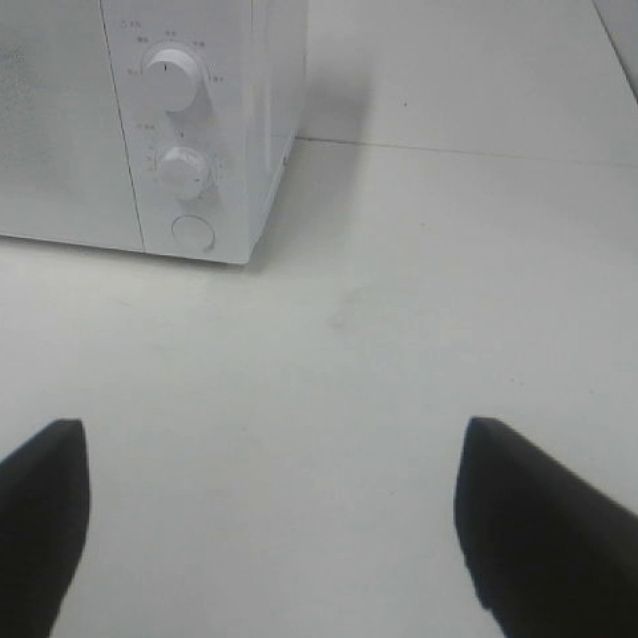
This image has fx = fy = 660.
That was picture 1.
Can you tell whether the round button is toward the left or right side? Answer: left
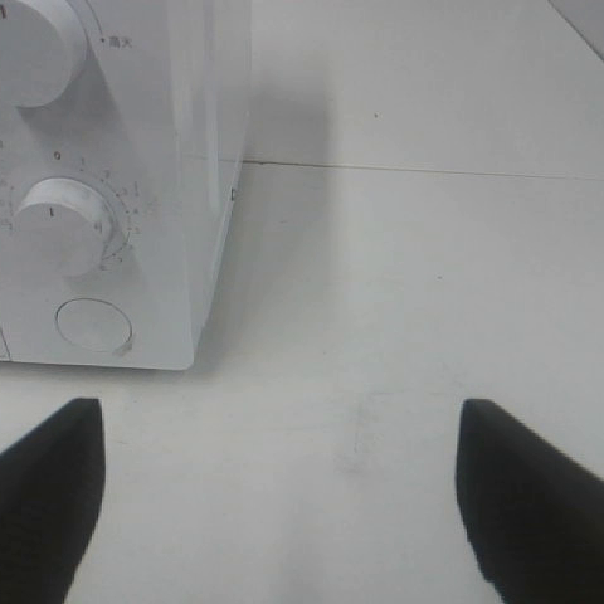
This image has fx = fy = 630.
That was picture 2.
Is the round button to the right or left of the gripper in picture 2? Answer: left
